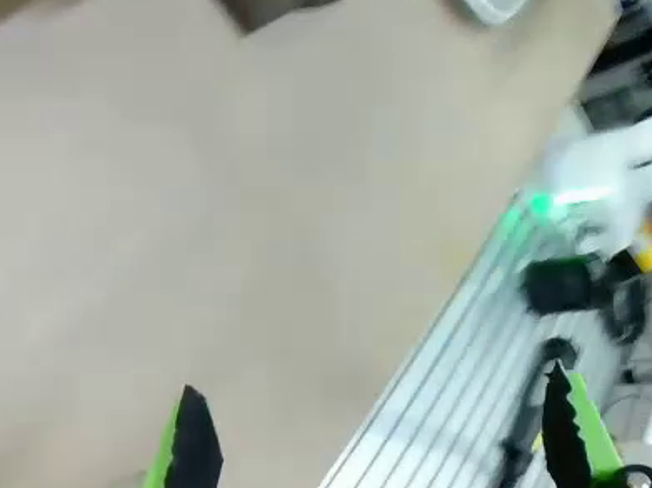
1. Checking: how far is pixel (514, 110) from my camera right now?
60 cm
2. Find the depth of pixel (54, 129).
31 cm
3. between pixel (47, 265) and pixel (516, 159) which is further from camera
pixel (516, 159)
